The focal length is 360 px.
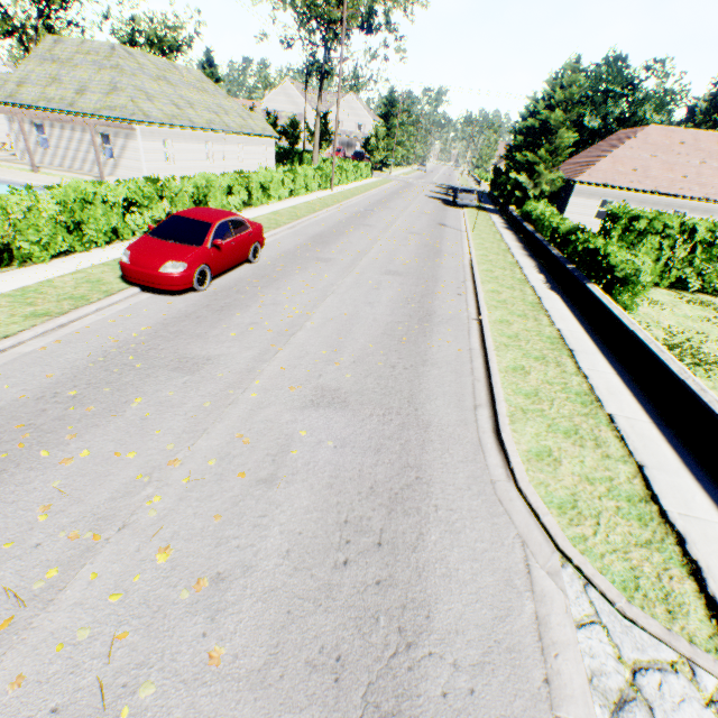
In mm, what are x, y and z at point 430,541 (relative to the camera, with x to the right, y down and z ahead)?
(836, 2140, 4215)

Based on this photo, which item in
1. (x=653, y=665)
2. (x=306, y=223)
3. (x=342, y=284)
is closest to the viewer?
(x=653, y=665)

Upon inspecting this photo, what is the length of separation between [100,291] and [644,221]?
18876 mm

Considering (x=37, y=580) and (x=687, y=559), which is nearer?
(x=37, y=580)

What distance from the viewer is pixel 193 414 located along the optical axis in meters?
5.58

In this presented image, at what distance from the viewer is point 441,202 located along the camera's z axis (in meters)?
34.6

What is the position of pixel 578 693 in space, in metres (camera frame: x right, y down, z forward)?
(1.92, 2.93, 3.14)

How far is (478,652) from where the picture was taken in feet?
10.9

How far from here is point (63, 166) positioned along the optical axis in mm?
24922

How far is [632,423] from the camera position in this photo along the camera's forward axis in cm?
663

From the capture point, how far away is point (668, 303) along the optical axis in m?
14.1

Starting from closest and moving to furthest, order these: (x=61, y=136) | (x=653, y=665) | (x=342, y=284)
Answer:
(x=653, y=665), (x=342, y=284), (x=61, y=136)

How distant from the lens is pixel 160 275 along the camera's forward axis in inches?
342

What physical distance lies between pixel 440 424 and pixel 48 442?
5.69 m

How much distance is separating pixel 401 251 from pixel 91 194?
36.7 ft

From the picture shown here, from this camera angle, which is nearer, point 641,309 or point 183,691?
point 183,691

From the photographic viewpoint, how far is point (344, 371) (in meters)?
7.13

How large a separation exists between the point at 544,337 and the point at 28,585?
10483 millimetres

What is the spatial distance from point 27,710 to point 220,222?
32.8 ft

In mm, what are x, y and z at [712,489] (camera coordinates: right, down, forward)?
(5323, 1965, 5398)

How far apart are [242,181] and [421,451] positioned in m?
18.3

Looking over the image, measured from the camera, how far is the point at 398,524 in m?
4.36

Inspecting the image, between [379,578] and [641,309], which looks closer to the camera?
[379,578]
